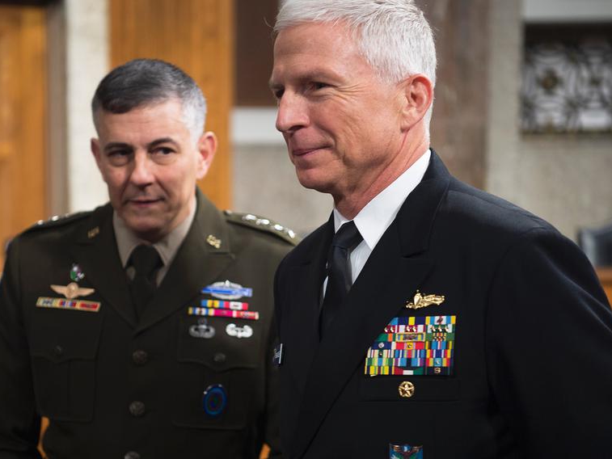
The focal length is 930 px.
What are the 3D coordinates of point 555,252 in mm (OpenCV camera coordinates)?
(305, 28, 1145)

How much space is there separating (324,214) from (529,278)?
22.8ft

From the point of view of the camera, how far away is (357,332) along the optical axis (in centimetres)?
124

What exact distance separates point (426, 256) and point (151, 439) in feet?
2.68

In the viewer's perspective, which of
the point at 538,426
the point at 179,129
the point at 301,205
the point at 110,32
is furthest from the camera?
the point at 301,205

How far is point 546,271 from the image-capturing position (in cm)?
112

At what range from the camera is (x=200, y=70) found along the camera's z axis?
17.4ft

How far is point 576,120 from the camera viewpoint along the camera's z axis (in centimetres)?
834

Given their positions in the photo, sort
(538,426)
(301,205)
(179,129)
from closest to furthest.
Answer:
(538,426) → (179,129) → (301,205)

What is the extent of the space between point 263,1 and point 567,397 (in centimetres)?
700

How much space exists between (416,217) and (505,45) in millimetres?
7126

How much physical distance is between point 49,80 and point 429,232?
4.76 metres

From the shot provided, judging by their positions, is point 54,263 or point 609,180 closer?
point 54,263

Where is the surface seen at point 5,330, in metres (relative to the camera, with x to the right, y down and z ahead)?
(-0.63, 0.21, 1.93)

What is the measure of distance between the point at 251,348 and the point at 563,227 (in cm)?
697

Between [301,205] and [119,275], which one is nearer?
[119,275]

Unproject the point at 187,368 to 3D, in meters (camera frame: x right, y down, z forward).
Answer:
(-0.24, 0.28, 1.86)

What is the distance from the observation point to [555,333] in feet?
3.62

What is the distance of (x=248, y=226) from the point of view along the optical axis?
6.76 ft

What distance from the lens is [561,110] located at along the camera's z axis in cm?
833

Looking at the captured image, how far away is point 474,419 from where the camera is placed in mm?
1148

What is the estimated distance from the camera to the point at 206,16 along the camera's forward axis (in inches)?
209

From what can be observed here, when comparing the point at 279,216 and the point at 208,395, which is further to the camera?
the point at 279,216
